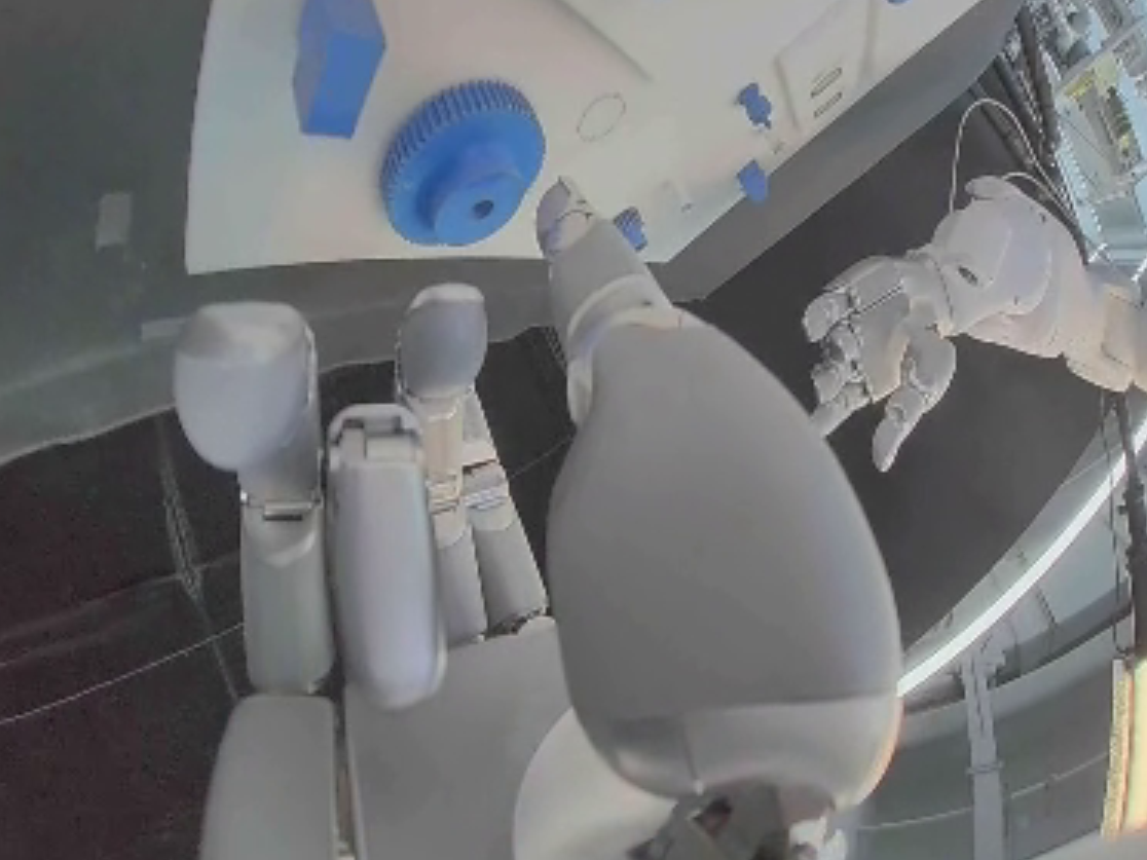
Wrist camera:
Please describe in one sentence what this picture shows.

A pale robotic hand is seen close up in front of a white surface holding several blue parts, including a toothed wheel and a rectangular block, while another robotic hand is visible to the right.

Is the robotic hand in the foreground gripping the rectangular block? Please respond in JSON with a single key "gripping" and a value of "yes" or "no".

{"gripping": "no"}

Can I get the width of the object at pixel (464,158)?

About 1.8 inches.

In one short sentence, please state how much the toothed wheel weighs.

The weight of the toothed wheel cannot be determined from the photo.

